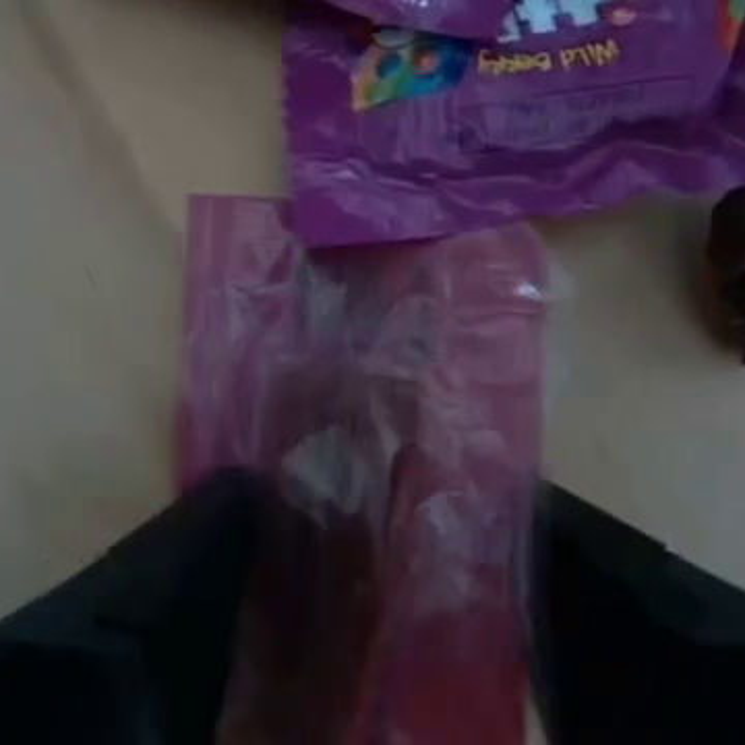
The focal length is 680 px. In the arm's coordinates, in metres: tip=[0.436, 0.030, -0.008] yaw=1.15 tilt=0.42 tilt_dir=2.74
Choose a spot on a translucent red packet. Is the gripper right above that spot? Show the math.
Translucent red packet: at (375, 423)
Going straight down, the gripper lands at: (353, 491)
Gap right in the picture ~ 0.002 m
Gap up in the picture ~ 0.011 m
Picture right, in the arm's axes = (cos(yaw), sin(yaw)) = (cos(1.15), sin(1.15)) = (0.408, 0.913)
Picture up, in the arm's axes = (-sin(yaw), cos(yaw)) = (-0.913, 0.408)
Move = gap right * picture right + gap up * picture up = 0.002 * (0.408, 0.913) + 0.011 * (-0.913, 0.408) = (-0.009, 0.006) m
Goal = tip + move = (0.436, 0.030) + (-0.009, 0.006) = (0.427, 0.036) m
Length of the move = sqrt((-0.009)**2 + 0.006**2) = 0.011 m
Lined up (within 0.02 m)? 0.011 < 0.02, so yes
